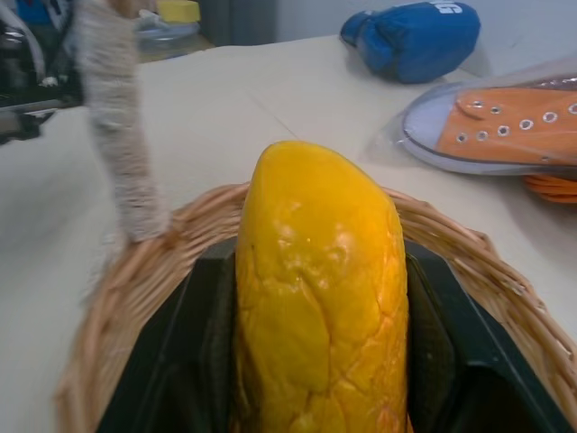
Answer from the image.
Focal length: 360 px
**Question:** How far is it from point (381, 290) over to the mango at pixel (320, 299)? [cm]
**Answer:** approx. 1.2 cm

**Question:** What is the depth value of point (272, 234)? [cm]
**Answer:** approx. 6.7 cm

**Question:** Quick one: depth of the mango at pixel (320, 299)? [cm]
**Answer:** approx. 6.2 cm

**Question:** How much distance separates the camera from point (444, 166)? [cm]
**Answer:** approx. 40.5 cm

**Question:** Is the separation between point (84, 412) and the camera under 5 cm?
**Answer:** no

